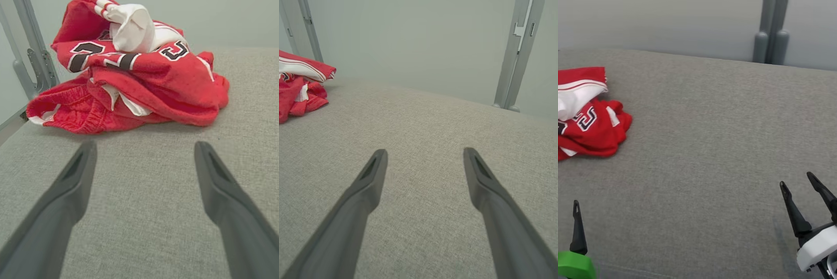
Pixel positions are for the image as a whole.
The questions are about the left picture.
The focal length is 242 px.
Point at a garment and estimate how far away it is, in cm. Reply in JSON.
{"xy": [133, 69], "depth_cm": 23.6}
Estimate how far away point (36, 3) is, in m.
0.873
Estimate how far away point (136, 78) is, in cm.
24.6
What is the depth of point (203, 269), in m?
0.167
